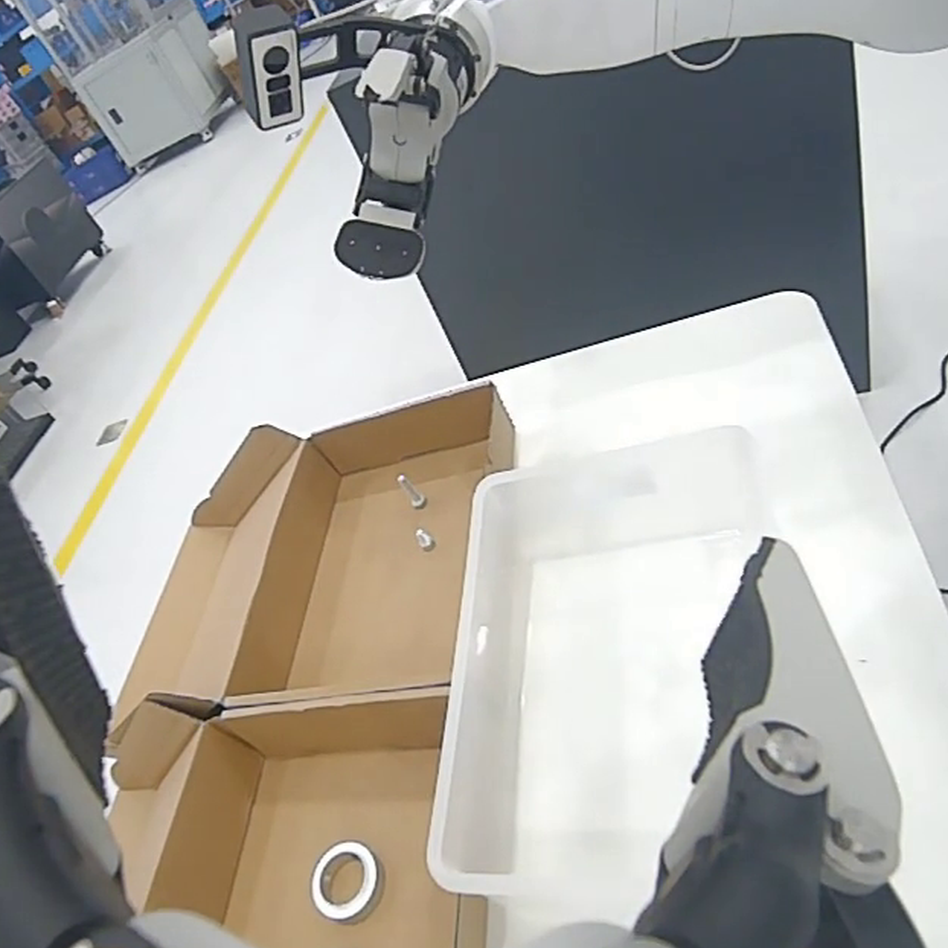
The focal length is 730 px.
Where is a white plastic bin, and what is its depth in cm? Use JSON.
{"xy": [601, 584], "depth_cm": 56.8}
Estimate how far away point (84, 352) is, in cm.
370.2
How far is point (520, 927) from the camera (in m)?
0.431
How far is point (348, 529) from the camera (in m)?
0.755
